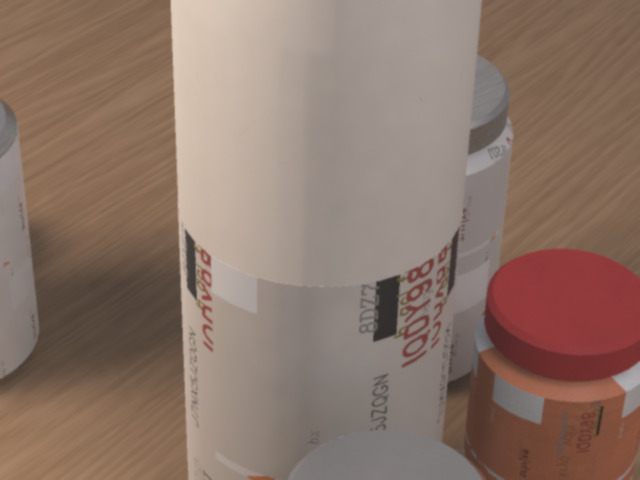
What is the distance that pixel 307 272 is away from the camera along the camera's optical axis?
0.46 meters

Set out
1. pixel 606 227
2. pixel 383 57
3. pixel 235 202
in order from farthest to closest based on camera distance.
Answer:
1. pixel 606 227
2. pixel 235 202
3. pixel 383 57

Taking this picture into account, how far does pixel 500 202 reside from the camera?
2.049 feet

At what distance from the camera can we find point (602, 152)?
2.655ft

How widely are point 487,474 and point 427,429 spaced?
51 mm

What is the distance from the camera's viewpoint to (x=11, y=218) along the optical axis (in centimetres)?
62.5

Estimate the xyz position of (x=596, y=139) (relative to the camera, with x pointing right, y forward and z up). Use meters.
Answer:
(0.140, 0.819, 0.051)

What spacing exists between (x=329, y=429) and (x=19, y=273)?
193mm

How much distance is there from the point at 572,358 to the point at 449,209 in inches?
3.11

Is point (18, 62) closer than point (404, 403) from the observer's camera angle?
No

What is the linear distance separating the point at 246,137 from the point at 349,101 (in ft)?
0.10

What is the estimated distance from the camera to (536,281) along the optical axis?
21.63 inches

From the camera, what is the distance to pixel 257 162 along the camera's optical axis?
446mm

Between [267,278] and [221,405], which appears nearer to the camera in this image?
[267,278]

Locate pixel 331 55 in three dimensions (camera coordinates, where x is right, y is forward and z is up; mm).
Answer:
(3, 421, 48)

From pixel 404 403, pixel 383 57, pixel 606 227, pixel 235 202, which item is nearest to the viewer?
pixel 383 57

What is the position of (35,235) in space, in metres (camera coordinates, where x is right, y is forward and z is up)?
(-0.130, 0.743, 0.002)

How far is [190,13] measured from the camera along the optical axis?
17.18 inches

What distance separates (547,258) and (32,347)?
0.753ft

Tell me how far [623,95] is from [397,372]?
0.40 meters

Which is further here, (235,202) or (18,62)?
(18,62)

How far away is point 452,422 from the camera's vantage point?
0.65 meters

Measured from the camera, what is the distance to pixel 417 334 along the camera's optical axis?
0.49 m
